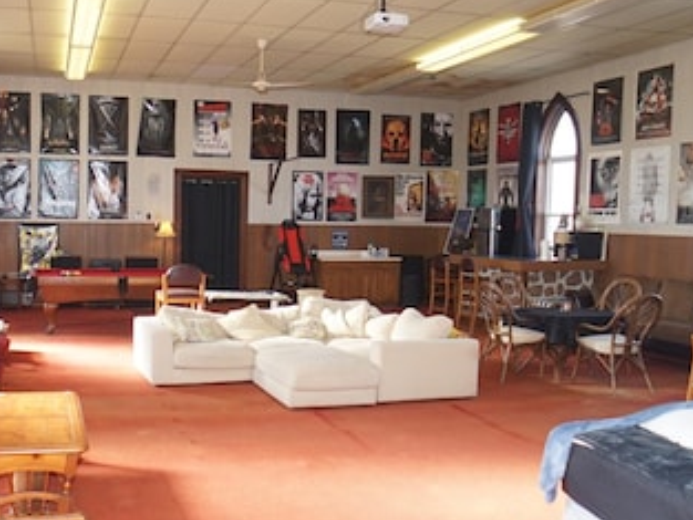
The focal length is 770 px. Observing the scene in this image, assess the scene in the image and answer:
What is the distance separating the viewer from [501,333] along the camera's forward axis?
8468 mm

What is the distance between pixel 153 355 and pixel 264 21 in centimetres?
425

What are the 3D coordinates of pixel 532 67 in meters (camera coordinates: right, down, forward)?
(2.63, -2.79, 11.88)

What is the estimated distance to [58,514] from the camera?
12.8ft

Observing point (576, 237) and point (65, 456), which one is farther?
point (576, 237)

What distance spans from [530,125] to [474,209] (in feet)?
5.86

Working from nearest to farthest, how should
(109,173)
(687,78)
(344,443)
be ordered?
(344,443), (687,78), (109,173)

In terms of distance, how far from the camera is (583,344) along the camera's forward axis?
27.1 ft

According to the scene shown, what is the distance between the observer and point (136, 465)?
4870 millimetres

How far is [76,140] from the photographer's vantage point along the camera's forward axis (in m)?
12.6

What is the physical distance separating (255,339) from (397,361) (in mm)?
1540

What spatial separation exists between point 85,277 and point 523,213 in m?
7.02

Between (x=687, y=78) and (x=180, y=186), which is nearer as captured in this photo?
(x=687, y=78)

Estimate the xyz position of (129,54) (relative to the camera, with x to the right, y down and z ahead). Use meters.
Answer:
(-3.08, -2.93, 10.71)

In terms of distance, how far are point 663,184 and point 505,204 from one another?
11.2 ft

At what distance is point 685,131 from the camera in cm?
1029

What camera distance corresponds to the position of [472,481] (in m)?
5.01

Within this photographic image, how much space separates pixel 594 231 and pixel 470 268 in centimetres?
230

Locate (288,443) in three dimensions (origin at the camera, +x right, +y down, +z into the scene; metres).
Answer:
(-0.43, 1.33, 5.55)

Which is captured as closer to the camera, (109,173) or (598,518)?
(598,518)

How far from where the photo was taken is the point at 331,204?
14.4 m

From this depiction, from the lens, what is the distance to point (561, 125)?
12.7 metres

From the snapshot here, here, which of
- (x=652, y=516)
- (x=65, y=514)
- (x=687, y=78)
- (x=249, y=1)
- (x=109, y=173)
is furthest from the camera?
(x=109, y=173)
